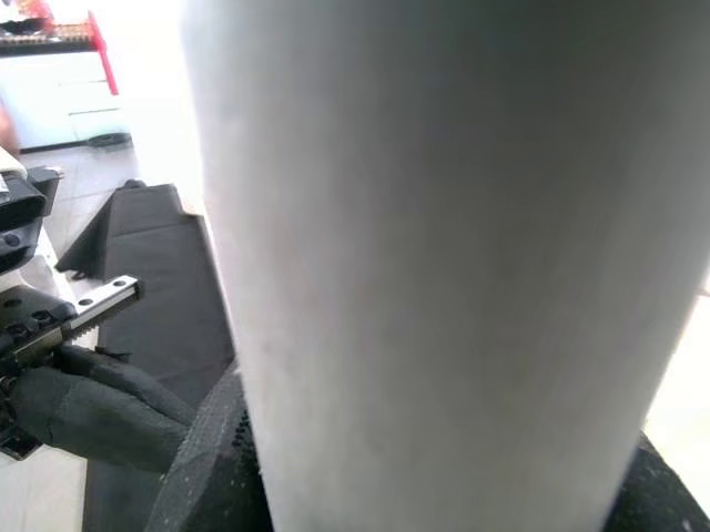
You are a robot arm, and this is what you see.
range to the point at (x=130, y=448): 0.16 m
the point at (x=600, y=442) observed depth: 0.06 m
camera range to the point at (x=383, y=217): 0.04 m
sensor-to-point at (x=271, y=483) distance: 0.06 m
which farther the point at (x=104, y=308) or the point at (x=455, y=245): the point at (x=104, y=308)
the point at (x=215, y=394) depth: 0.07 m
